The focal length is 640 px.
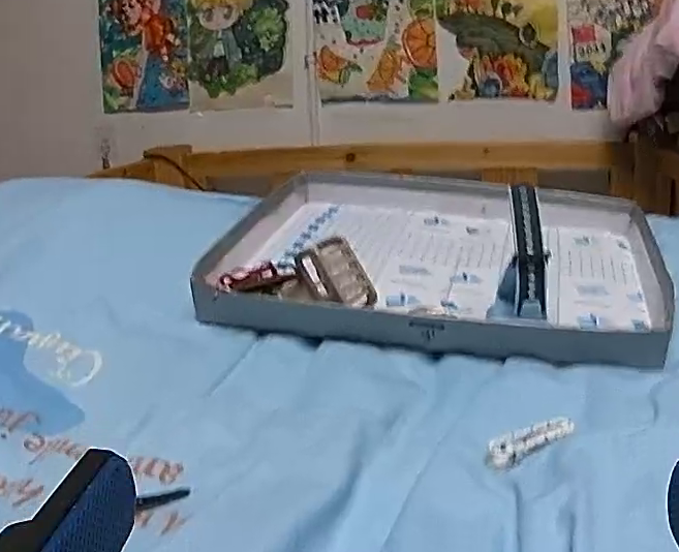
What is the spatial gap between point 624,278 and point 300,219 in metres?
0.314

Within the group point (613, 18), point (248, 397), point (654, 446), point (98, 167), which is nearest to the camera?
point (654, 446)

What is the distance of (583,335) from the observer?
38.3cm

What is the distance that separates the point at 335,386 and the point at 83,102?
1378 millimetres

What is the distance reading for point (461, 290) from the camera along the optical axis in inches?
19.48

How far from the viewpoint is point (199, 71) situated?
4.603 feet

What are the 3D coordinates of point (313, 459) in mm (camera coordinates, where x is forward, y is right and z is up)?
(309, -14, -91)

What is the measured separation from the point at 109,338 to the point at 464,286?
0.280 metres

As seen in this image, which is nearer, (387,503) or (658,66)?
(387,503)

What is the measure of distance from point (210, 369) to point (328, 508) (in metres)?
0.174

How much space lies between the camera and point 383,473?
0.307 m

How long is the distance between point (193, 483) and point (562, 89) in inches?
47.04

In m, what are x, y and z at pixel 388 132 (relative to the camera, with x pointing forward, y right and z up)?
(1.357, 0.103, 0.311)

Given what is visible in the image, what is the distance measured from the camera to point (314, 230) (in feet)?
1.985

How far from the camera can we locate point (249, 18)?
1342 millimetres

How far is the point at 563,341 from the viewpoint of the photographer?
388 mm

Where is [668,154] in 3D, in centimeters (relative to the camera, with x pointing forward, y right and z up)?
(106.1, 61.0, 22.9)

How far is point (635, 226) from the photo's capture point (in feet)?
1.836

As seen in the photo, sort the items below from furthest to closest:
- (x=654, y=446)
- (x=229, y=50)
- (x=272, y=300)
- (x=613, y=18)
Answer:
(x=229, y=50) > (x=613, y=18) > (x=272, y=300) > (x=654, y=446)

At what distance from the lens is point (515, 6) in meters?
1.215

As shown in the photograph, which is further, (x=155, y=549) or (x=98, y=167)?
(x=98, y=167)

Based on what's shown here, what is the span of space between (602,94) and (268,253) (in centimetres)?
97.7

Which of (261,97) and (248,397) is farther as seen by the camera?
(261,97)
